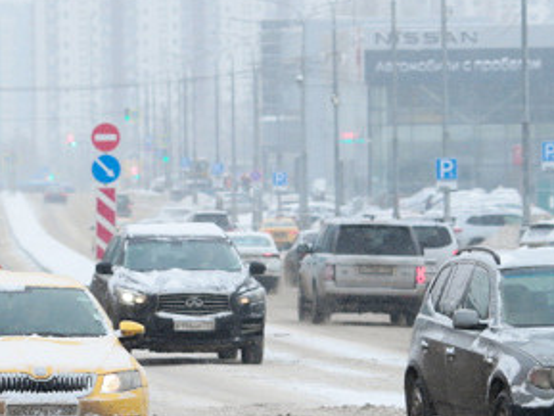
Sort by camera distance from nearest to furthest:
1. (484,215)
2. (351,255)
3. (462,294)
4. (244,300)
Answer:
(462,294), (244,300), (351,255), (484,215)

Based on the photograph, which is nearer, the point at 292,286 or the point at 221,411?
the point at 221,411

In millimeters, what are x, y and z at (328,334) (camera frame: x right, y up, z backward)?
(784, -1921, -38208)

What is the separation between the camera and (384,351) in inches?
1318

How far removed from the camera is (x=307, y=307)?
42.0 meters

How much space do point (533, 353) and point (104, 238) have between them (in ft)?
76.6

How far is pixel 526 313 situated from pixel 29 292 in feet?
12.9

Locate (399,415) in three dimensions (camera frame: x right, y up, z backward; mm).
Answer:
(1091, -1845, -22466)

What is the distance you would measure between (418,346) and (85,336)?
236cm

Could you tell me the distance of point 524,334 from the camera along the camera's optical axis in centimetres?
1591

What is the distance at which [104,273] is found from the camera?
31.3m

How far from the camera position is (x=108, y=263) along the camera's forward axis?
3169 centimetres

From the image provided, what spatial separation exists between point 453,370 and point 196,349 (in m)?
14.1

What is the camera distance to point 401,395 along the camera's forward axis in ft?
81.8

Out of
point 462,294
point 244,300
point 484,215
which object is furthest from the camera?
point 484,215

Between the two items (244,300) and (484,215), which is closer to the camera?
(244,300)

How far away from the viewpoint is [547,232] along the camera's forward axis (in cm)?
6455

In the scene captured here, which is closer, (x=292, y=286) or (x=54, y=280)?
(x=54, y=280)

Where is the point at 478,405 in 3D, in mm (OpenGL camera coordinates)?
(1286, -1264, -16166)

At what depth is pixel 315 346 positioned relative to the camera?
115 ft

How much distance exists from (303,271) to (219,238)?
10.2 metres

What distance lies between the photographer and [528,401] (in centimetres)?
1524

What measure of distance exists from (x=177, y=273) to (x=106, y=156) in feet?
25.2
